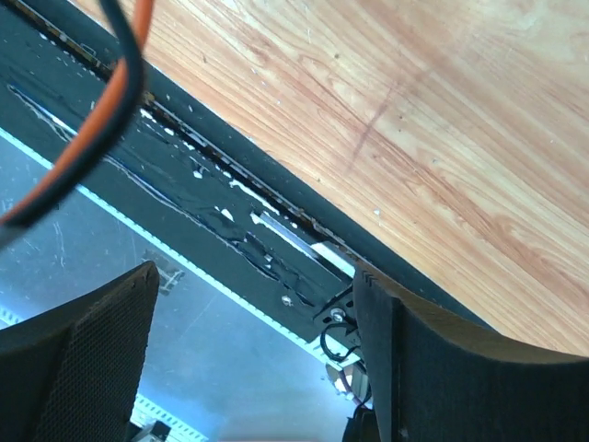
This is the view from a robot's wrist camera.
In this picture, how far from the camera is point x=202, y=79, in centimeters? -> 28.3 centimeters
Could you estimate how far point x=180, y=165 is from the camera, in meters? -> 0.335 meters
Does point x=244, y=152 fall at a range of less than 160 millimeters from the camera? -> No
